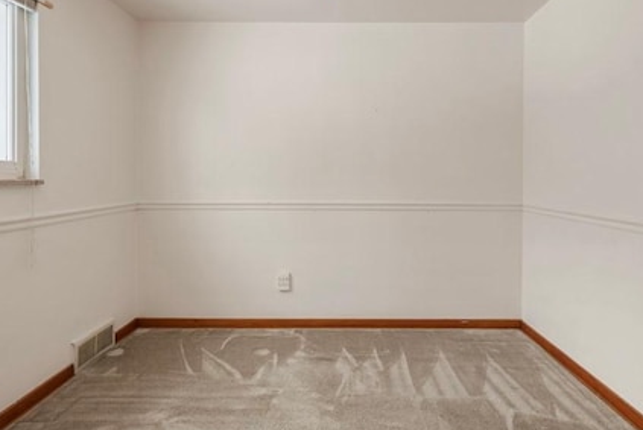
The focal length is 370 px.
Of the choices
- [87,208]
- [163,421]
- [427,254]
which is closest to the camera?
[163,421]

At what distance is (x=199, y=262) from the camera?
113 inches

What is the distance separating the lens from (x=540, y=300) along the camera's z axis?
8.16 ft

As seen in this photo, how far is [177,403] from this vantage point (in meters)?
1.95

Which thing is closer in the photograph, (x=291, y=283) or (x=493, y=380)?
(x=493, y=380)

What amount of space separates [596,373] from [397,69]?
88.2 inches

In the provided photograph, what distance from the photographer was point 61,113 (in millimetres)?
2060

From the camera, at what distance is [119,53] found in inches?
99.8

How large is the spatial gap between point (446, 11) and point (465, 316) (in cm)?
222

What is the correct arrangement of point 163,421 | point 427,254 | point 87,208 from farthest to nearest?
point 427,254 → point 87,208 → point 163,421

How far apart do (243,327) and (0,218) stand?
64.7 inches

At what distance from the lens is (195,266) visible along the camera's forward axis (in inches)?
113

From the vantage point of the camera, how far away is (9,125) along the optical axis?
1.80 metres

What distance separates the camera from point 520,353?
2.36 m

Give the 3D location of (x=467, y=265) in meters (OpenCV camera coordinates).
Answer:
(1.11, 0.37, 2.75)

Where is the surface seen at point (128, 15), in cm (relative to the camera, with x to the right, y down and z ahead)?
(-138, -144, 262)

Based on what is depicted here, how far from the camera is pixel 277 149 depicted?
9.08 feet

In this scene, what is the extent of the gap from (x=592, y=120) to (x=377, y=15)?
1535mm

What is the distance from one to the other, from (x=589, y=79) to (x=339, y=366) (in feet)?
7.07

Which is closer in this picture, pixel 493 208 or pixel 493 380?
pixel 493 380

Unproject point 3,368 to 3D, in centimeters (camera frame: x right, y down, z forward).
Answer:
(-142, 68, 179)

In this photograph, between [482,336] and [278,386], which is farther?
[482,336]

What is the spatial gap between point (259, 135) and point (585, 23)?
2172mm
